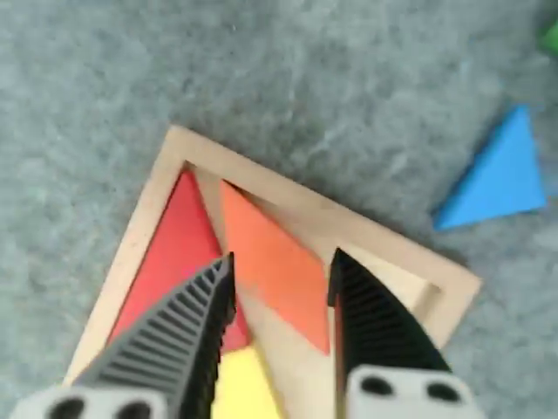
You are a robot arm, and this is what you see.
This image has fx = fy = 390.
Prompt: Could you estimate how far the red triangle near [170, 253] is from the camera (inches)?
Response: 5.7 inches.

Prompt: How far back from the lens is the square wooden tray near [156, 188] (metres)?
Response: 0.143 metres.

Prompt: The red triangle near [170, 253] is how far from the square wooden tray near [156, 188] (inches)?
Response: 1.0 inches.

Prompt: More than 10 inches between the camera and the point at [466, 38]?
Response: No.

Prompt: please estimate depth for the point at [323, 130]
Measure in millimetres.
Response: 141 millimetres.

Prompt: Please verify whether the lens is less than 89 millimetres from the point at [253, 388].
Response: No.

